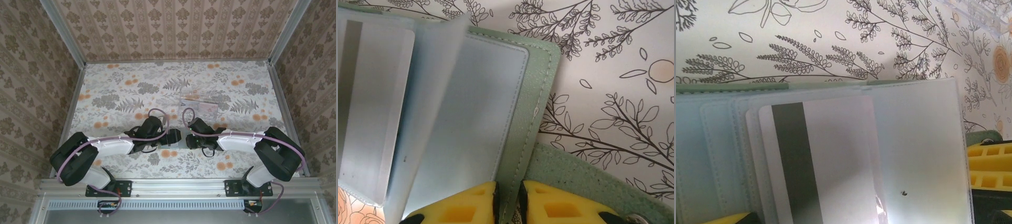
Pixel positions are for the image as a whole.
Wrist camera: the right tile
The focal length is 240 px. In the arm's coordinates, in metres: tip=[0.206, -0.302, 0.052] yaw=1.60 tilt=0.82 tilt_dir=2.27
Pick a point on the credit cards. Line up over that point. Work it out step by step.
Credit cards: pixel (827, 190)
Spot straight below the gripper: (843, 210)
Error right in the picture ≈ -0.009 m
Error up in the picture ≈ 0.010 m
Picture right, in the arm's axes = (cos(yaw), sin(yaw)) = (cos(1.60), sin(1.60)) = (-0.029, 1.000)
Picture up, in the arm's axes = (-sin(yaw), cos(yaw)) = (-1.000, -0.029)
Move = error right · picture right + error up · picture up = -0.009 · (-0.029, 1.000) + 0.010 · (-1.000, -0.029) = (-0.010, -0.009) m
Goal = tip + move = (0.206, -0.302) + (-0.010, -0.009) = (0.196, -0.311) m
Distance to move = √((-0.010)² + (-0.009)²) = 0.013 m
Lined up to begin with (within 0.02 m)? 0.013 < 0.02, so yes
